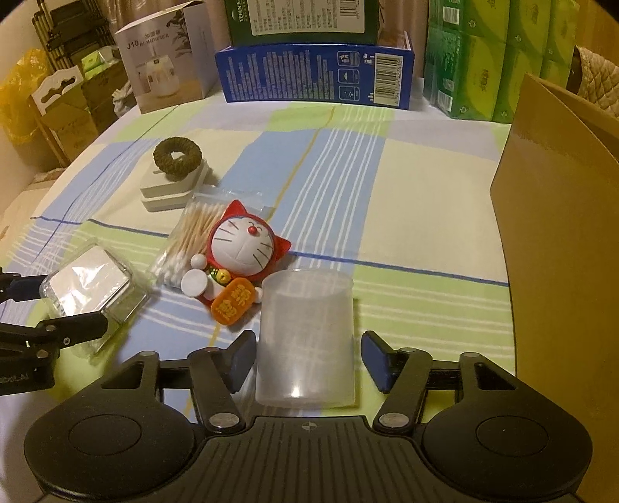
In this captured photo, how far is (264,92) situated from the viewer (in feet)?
1.19

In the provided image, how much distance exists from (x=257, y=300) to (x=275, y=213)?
0.277 ft

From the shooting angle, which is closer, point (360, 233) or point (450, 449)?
point (450, 449)

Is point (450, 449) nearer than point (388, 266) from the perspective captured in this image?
Yes

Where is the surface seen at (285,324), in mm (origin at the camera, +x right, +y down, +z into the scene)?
(-10, 25, 129)

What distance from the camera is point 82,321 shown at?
13.2cm

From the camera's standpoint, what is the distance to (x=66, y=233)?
9.78 inches

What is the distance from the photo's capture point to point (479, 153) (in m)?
0.27

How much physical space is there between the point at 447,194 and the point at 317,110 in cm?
20.0

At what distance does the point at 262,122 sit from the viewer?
0.33m

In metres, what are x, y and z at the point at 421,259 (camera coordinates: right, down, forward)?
(0.082, -0.007, 0.198)

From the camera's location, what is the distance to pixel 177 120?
373 millimetres

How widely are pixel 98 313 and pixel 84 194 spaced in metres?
0.25

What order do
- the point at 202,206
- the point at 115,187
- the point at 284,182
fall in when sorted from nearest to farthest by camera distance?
1. the point at 202,206
2. the point at 284,182
3. the point at 115,187

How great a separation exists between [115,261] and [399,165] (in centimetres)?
26.4

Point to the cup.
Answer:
(305, 336)

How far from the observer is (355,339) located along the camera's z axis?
0.17m

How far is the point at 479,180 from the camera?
9.74 inches
